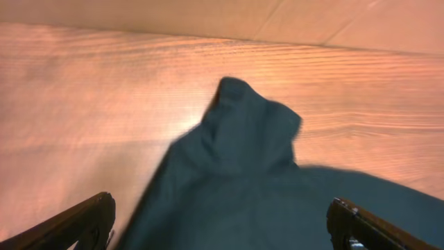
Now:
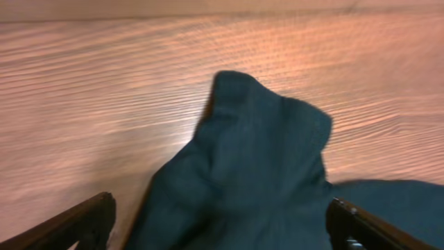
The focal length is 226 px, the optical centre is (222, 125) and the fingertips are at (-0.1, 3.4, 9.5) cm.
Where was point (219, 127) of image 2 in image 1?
[221, 114]
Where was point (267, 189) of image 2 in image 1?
[252, 162]
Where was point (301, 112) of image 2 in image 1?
[280, 112]
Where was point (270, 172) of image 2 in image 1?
[255, 150]
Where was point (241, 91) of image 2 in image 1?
[238, 92]
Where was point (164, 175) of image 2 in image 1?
[179, 142]
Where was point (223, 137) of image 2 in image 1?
[223, 122]
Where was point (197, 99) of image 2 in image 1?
[207, 94]
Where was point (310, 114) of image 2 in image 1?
[286, 114]
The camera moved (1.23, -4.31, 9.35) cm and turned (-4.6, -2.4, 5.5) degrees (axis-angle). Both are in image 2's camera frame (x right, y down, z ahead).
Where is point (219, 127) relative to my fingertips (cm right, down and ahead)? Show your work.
Same point in image 1: (221, 114)
Lens distortion: small
Corrected for the turn = (221, 114) rotated by (4.6, 2.4, -5.5) degrees = (229, 95)
Shift in y = 95 - 127 = -32 px
Pixels from centre = 95 - 125 = -30 px
Depth = (focal length · move down - pixels from centre · move ahead) / shift = (226 · (-4.31) - (-30) · 9.35) / (-32) = (-974.06 - (-280.5)) / (-32) = -693.56 / (-32) = 21.7 cm
Right of the camera = (x - centre x) · depth / focal length = (219 - 222) · 21.7 / 226 = -0.3 cm
Down from the camera = (y - centre y) · depth / focal length = (127 - 125) · 21.7 / 226 = 0.2 cm
From the fingertips = (right, down, depth) - fingertips = (-0.3, 0.2, 21.7) - (-0.1, 3.4, 9.5) = (-0.2, -3.2, 12.2) cm
Between the fingers? no
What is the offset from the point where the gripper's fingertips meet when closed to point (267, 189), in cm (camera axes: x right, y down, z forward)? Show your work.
Same point in image 1: (252, 162)
Lens distortion: small
Corrected for the turn = (252, 162) rotated by (4.6, 2.4, -5.5) degrees = (264, 140)
Shift in y = 140 - 189 = -49 px
Pixels from centre = 140 - 125 = 15 px
Depth = (focal length · move down - pixels from centre · move ahead) / shift = (226 · (-4.31) - 15 · 9.35) / (-49) = (-974.06 - 140.25) / (-49) = -1114.31 / (-49) = 22.7 cm
Right of the camera = (x - centre x) · depth / focal length = (267 - 222) · 22.7 / 226 = 4.5 cm
Down from the camera = (y - centre y) · depth / focal length = (189 - 125) · 22.7 / 226 = 6.4 cm
From the fingertips = (right, down, depth) - fingertips = (4.5, 6.4, 22.7) - (-0.1, 3.4, 9.5) = (4.6, 3.0, 13.2) cm
Between the fingers? no
